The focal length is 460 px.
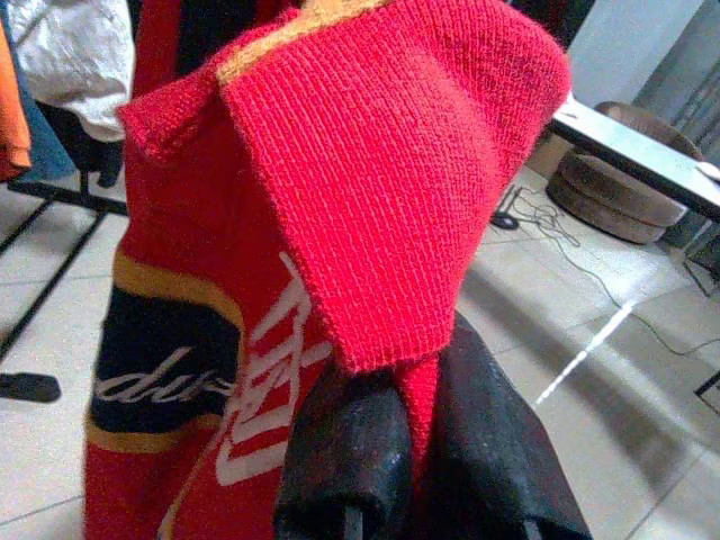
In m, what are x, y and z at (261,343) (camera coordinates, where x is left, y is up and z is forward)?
(0.035, -0.025, 0.156)

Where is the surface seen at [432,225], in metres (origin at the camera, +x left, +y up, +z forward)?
(-0.010, 0.006, 0.064)

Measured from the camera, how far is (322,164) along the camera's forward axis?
0.064 m

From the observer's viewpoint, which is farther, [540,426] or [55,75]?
[55,75]

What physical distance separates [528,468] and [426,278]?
2.7cm

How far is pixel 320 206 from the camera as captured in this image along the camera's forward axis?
0.063m

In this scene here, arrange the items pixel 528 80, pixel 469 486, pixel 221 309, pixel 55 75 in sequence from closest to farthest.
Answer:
1. pixel 469 486
2. pixel 528 80
3. pixel 221 309
4. pixel 55 75

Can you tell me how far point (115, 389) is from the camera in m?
0.206

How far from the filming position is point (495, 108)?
79 mm

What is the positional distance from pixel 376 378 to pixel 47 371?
0.981m

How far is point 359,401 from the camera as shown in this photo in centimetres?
6.0

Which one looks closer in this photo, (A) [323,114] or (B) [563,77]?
(A) [323,114]

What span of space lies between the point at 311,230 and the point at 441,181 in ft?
0.066

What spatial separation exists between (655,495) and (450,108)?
55.43 inches

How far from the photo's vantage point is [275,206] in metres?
0.063

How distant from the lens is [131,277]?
184 millimetres

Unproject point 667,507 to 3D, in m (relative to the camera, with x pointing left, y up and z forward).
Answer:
(-0.745, -0.583, 1.116)

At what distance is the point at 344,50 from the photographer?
0.221 ft

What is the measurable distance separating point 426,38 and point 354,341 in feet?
0.164

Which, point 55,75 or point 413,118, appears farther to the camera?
point 55,75

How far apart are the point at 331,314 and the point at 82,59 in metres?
0.834

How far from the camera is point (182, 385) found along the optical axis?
208 millimetres

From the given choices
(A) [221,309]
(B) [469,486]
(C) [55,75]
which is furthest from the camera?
(C) [55,75]
